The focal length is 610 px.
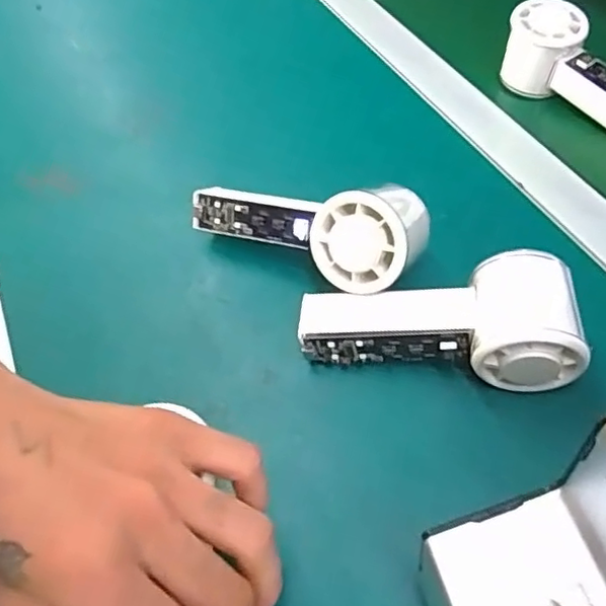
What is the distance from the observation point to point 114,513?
217 mm

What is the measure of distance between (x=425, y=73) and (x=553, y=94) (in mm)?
106

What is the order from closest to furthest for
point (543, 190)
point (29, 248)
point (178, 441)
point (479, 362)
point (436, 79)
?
1. point (178, 441)
2. point (479, 362)
3. point (543, 190)
4. point (436, 79)
5. point (29, 248)

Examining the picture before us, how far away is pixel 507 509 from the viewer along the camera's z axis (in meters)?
0.233

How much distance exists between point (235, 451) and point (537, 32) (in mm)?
373

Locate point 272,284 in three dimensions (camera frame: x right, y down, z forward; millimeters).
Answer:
(-52, -36, 1072)

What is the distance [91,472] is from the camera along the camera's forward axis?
230mm

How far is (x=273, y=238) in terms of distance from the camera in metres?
0.384

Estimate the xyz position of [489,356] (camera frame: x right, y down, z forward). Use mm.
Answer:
(97, 26, 317)

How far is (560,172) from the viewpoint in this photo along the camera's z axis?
0.421 m

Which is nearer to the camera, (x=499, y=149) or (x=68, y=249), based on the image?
(x=499, y=149)

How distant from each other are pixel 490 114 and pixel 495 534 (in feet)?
1.123

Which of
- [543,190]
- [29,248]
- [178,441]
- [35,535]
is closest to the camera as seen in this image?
[35,535]

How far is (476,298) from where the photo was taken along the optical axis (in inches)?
13.35

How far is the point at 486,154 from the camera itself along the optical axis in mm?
444

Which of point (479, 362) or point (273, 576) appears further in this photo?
point (479, 362)

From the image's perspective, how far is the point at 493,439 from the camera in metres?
0.331

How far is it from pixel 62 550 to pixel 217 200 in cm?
23.8

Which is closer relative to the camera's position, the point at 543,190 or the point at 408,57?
the point at 543,190

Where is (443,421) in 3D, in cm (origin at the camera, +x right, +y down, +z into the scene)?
(7.7, 6.3, 34.3)

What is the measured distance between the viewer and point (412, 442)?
0.345 m

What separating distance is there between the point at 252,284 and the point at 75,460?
2.792ft

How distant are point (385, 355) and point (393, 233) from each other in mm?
67
